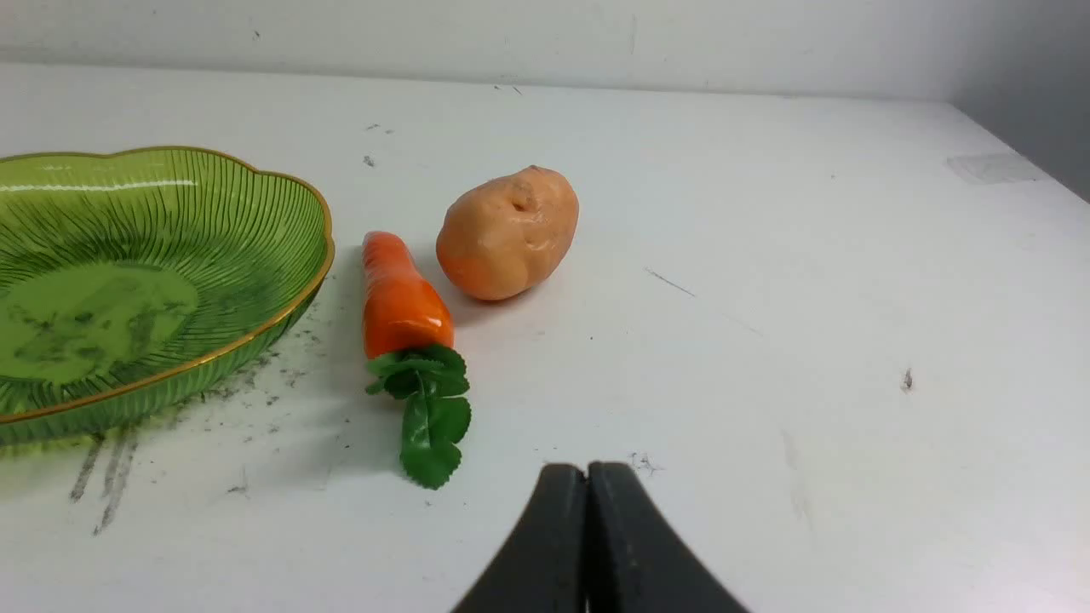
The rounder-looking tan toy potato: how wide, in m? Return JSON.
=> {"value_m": 0.081}
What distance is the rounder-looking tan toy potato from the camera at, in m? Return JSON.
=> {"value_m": 0.384}
